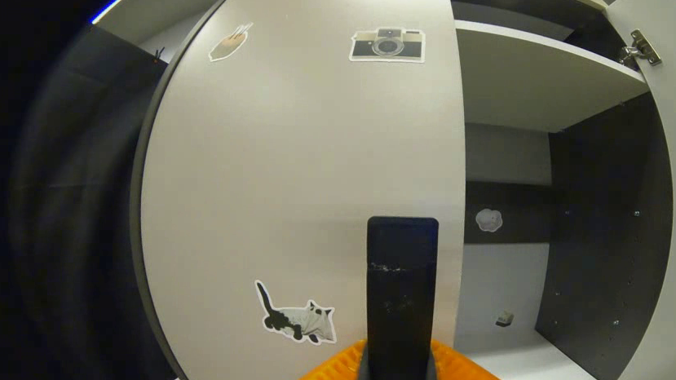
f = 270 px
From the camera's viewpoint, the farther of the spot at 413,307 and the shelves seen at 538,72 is the shelves seen at 538,72.
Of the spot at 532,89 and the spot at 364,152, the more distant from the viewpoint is the spot at 532,89.
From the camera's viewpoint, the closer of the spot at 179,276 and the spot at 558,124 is the spot at 179,276.
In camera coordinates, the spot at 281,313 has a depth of 15.0 cm.
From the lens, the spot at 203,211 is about 16.9 cm away.
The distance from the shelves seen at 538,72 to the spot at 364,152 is 22.3 cm.
